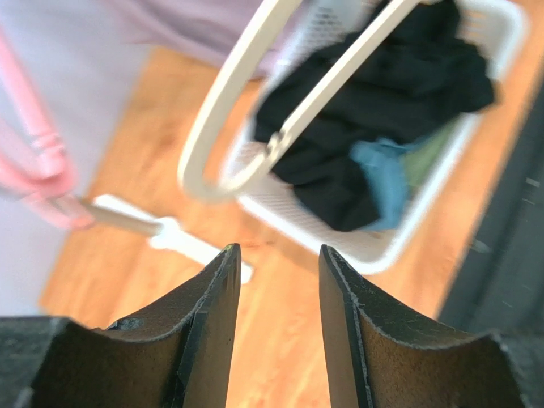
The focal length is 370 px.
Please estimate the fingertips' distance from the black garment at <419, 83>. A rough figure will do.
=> 31 centimeters.
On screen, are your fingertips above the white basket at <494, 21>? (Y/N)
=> N.
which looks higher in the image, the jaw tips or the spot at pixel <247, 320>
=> The jaw tips are higher in the image.
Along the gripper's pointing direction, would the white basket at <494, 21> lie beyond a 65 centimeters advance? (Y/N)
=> N
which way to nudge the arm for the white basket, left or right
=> Hmm, right.
